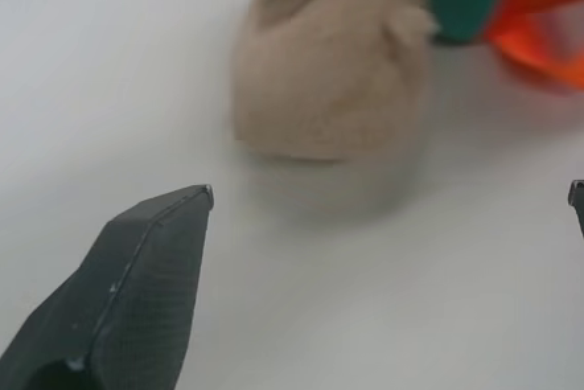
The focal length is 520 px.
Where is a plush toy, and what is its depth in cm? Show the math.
Pixel: (330, 62)
Endpoints: (244, 22), (427, 42)
Size in the image = sqrt((427 - 244)^2 + (42 - 22)^2) = 184 px
Physical size: about 6.8 cm
Depth = focal length * physical size / size in the image = 520 * 6.8 / 184 = 19.2 cm
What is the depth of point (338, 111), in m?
0.184
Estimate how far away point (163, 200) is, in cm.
9.2
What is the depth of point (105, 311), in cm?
6.1
